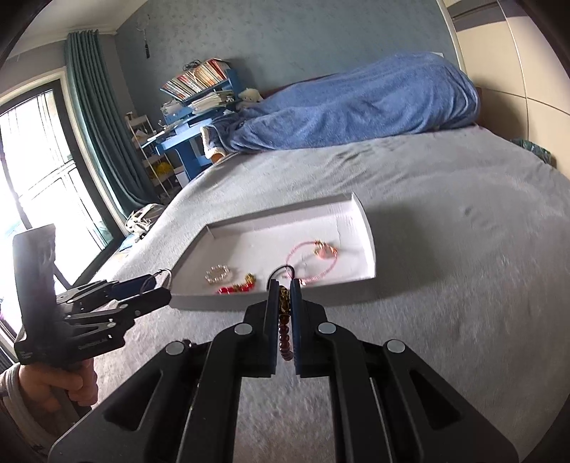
As seen in the photo, which lies farther from the camera: the surface at (438, 237) or the surface at (338, 294)?
(A) the surface at (338, 294)
(B) the surface at (438, 237)
=> (B)
As seen in the photo, which lies farther from the camera: the surface at (421, 124) or the surface at (378, 296)?
(A) the surface at (378, 296)
(B) the surface at (421, 124)
=> (B)
As seen in the photo, which lies farther from the camera: the surface at (379, 247) or the surface at (444, 338)?
(A) the surface at (379, 247)
(B) the surface at (444, 338)
=> (A)
What's the camera's distance to the surface at (240, 411)?
(A) 14.9 centimetres
(B) 29.0 centimetres
=> (A)
Estimate the real-world distance between the surface at (444, 338) and the surface at (438, 237).
(A) 15.3 centimetres
(B) 10.6 centimetres
(C) 22.0 centimetres
=> (A)
How far from the surface at (421, 124) is the surface at (338, 294)?
(A) 18.3 centimetres
(B) 8.6 centimetres
(C) 39.1 centimetres
(D) 83.5 centimetres
=> (D)
